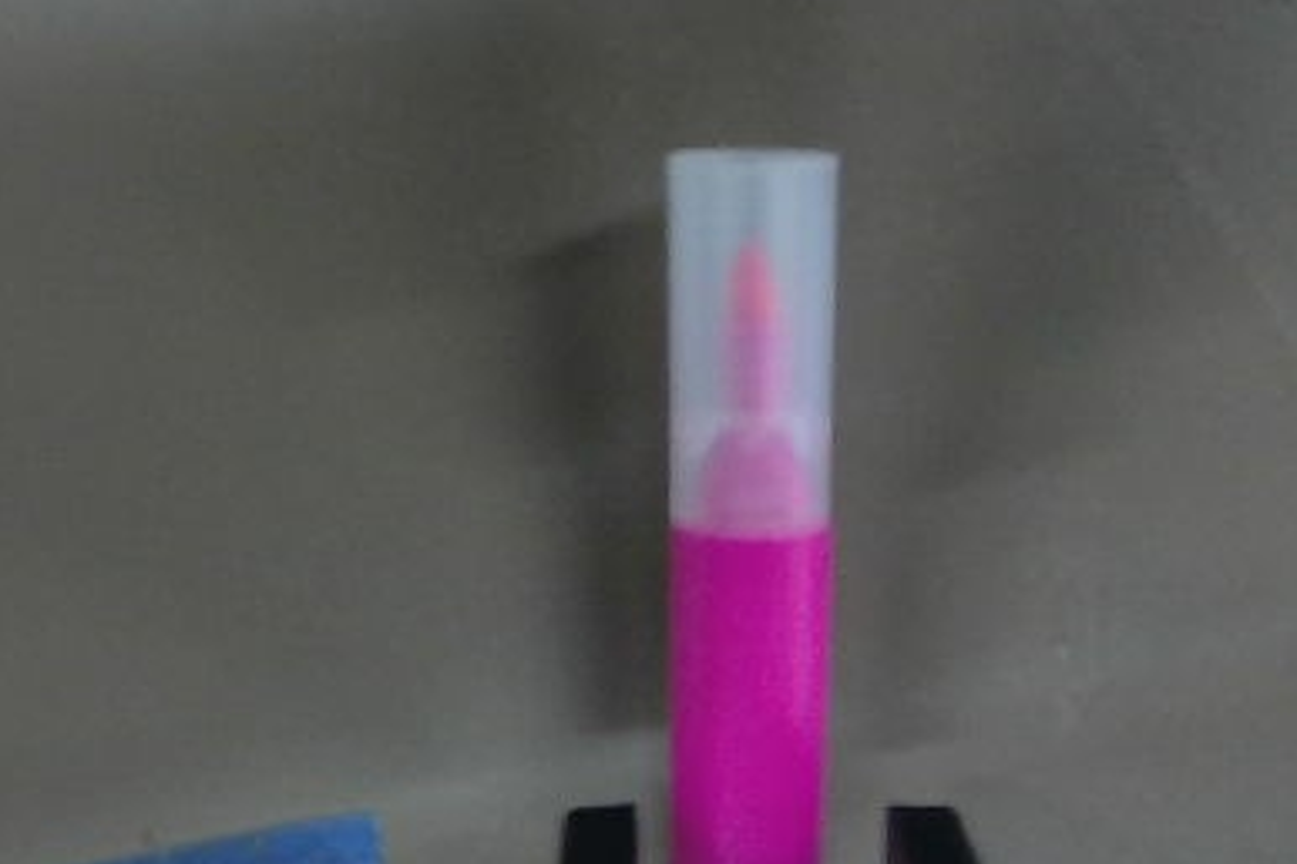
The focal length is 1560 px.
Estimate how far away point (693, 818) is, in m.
0.153
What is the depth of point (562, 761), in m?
0.171
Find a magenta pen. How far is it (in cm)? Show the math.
Location: (747, 210)
Endpoints: (673, 647), (828, 647)
Size in the image = 828 - 673 = 155 px
True size ≈ 1.5 cm
Depth = focal length * true size / size in the image = 1560 * 1.5 / 155 = 15.1 cm
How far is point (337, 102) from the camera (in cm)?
16.3
